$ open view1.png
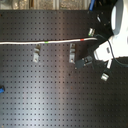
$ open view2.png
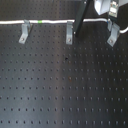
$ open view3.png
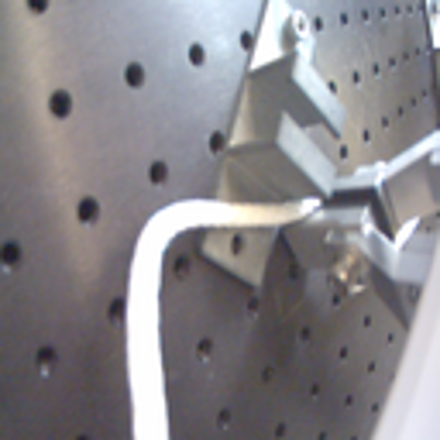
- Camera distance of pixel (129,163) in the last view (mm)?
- roughly 106 millimetres
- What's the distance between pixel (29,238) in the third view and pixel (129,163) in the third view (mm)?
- roughly 34 millimetres
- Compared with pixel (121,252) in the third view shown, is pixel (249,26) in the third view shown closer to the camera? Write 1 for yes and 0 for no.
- 0
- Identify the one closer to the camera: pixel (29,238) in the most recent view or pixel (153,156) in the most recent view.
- pixel (29,238) in the most recent view
